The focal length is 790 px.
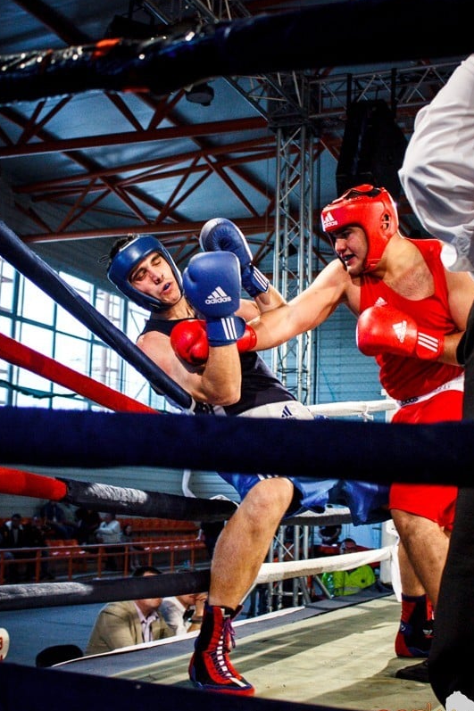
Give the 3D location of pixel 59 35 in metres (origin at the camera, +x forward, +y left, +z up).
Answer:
(8.29, 1.86, 3.36)

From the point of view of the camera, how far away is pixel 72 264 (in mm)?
13973

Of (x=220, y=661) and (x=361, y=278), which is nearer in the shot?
(x=220, y=661)

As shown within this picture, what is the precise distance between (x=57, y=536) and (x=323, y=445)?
422 inches

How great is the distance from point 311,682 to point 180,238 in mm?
12696

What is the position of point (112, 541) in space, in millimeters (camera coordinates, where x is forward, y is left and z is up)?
(10898, 1729, -2570)

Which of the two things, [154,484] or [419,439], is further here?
[154,484]

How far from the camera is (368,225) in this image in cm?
229

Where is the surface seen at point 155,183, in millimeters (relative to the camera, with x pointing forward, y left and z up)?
(12270, 1262, 2677)

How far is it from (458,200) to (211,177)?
36.9ft

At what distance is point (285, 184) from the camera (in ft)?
25.6

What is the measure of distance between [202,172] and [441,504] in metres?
10.5

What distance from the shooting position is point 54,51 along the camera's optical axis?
922 millimetres

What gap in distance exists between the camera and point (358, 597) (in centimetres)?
438

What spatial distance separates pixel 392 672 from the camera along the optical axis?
2.25 meters

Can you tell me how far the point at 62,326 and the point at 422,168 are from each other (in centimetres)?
1245

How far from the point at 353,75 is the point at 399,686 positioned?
21.2 ft

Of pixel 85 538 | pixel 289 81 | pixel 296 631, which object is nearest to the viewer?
pixel 296 631

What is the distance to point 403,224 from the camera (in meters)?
12.7

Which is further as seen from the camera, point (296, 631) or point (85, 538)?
point (85, 538)

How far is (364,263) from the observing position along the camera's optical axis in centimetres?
234

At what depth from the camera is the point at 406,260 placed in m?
2.37

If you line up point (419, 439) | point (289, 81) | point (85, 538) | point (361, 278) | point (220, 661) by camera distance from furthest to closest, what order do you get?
point (85, 538), point (289, 81), point (361, 278), point (220, 661), point (419, 439)
